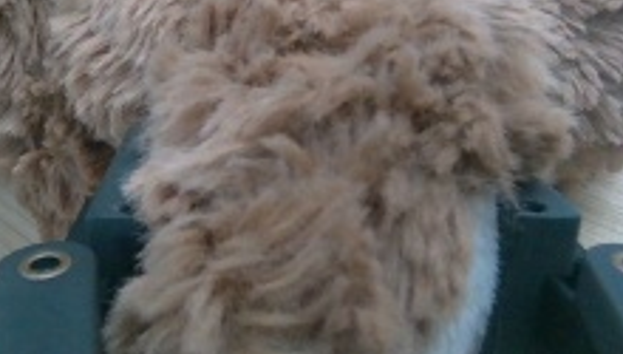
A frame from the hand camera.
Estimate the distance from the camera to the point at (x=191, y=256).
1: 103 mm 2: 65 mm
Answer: 2
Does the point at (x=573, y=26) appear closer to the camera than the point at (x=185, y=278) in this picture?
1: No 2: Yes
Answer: 1
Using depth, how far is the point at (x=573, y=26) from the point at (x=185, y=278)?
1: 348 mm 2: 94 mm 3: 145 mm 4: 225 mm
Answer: 3
